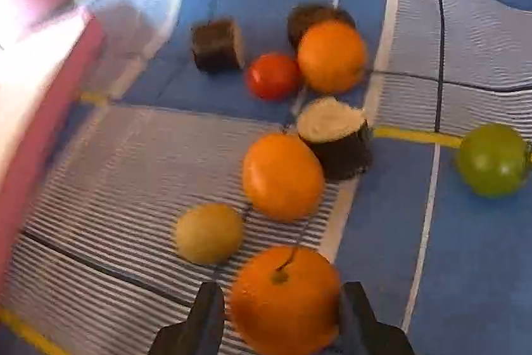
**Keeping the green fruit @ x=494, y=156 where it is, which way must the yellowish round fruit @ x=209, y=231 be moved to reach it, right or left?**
right

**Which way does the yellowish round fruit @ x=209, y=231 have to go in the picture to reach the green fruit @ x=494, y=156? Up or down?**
up

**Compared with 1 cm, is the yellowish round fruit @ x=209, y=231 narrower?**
No.

